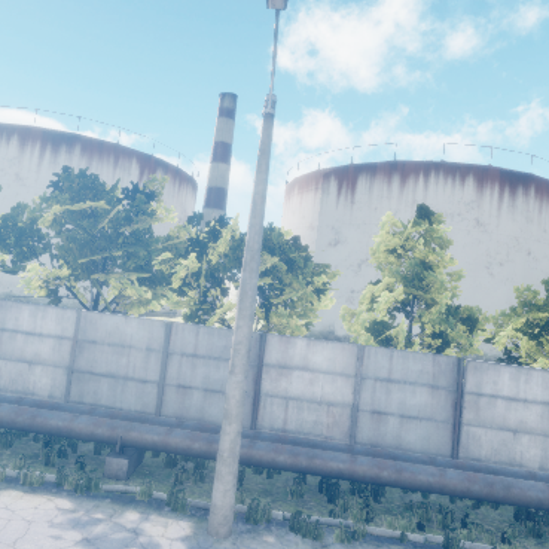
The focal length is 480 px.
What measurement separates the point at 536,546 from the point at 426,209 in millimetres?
10063

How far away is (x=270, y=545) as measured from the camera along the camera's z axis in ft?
30.7

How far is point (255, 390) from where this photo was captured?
1433 centimetres

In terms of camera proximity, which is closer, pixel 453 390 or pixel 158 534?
pixel 158 534

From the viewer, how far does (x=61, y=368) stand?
14369 millimetres

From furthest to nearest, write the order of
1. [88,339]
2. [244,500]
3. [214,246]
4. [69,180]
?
[214,246]
[69,180]
[88,339]
[244,500]

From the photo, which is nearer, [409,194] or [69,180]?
[69,180]

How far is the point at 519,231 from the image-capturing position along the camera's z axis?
7880 centimetres

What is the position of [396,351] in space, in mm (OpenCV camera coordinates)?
(3529, 2284, 14568)

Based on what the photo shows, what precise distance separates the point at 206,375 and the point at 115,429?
354cm

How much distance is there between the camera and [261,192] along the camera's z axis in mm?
9834

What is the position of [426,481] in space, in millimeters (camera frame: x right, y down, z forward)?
(3382, 4699, 11345)

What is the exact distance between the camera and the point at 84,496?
10.1m

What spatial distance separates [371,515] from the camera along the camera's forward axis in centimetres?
1100

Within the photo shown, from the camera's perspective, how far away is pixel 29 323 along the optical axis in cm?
1444

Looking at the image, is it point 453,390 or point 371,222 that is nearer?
point 453,390

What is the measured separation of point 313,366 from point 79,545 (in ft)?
26.2

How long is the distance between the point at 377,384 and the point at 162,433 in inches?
256

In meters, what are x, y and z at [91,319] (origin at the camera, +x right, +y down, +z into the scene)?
(-5.72, 1.39, 14.33)

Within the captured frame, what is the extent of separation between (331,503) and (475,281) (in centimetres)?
7114

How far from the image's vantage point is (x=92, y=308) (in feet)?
57.1

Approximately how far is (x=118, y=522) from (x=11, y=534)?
1.92 m

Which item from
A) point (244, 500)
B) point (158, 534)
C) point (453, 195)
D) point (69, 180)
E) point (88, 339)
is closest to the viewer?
point (158, 534)
